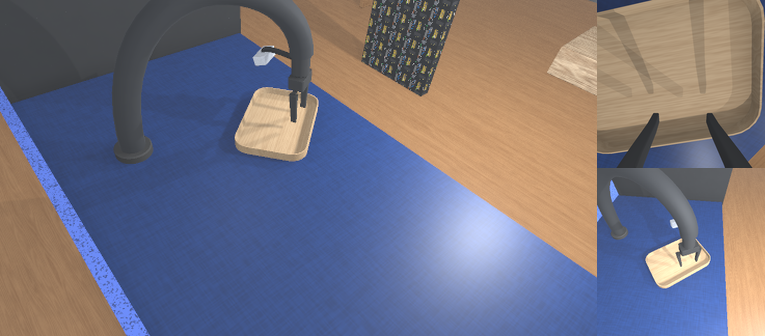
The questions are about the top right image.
1. What depth does the camera see the point at (655, 98) at?
a. 550 mm
b. 314 mm
c. 180 mm
d. 961 mm
c
2. From where the camera sits, does the point at (604, 4) lie nearer than the point at (691, 159)?
a. No
b. Yes
b
3. How much distance separates the camera from the tray near (678, 70)?
a. 77 mm
b. 53 mm
c. 113 mm
d. 165 mm
d
4. Distance, the point at (597, 78) to the tray near (678, 70)?
a. 238 mm
b. 57 mm
c. 116 mm
c
